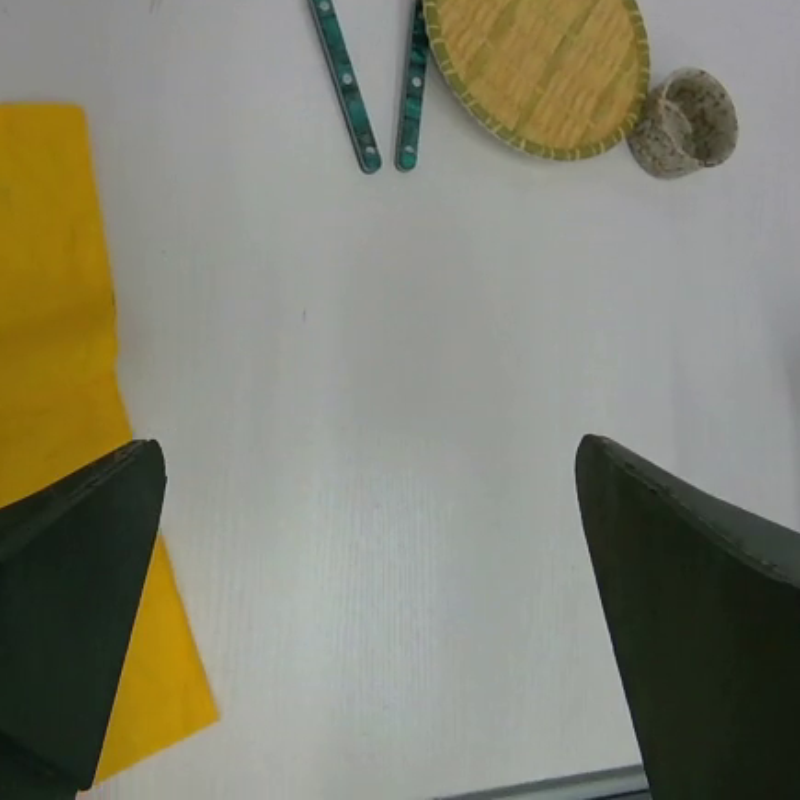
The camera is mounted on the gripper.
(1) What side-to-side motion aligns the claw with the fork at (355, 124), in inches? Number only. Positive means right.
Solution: -0.3
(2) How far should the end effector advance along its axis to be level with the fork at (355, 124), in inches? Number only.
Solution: 12.1
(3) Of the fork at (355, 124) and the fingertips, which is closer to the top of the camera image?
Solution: the fork at (355, 124)
